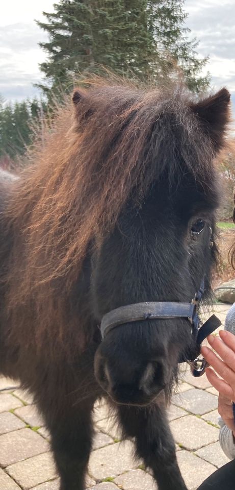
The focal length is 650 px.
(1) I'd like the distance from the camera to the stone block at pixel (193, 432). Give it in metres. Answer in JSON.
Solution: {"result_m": 2.30}
